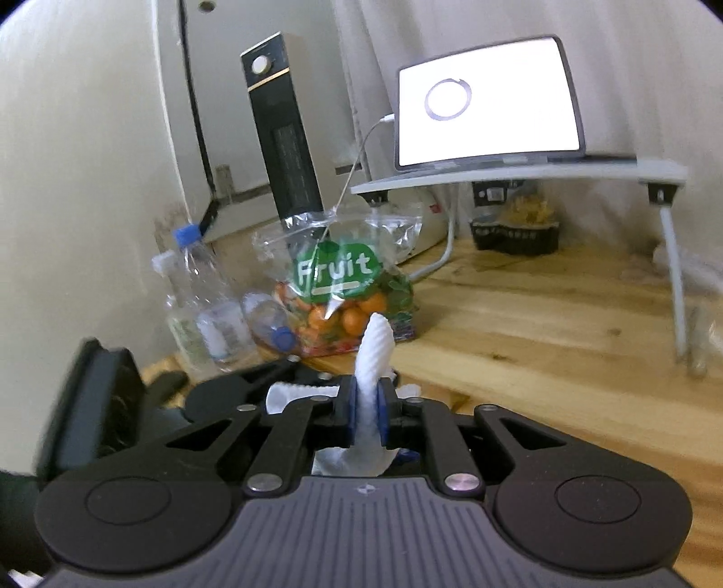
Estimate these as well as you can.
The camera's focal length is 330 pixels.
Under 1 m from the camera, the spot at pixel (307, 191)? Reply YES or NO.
YES.

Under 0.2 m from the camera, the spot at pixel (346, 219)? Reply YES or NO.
NO.

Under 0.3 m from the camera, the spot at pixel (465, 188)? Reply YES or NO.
NO.

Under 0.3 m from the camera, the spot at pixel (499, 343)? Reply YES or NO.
NO.

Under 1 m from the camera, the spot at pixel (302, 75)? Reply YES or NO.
YES.

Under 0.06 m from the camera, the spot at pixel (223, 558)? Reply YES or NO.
YES.

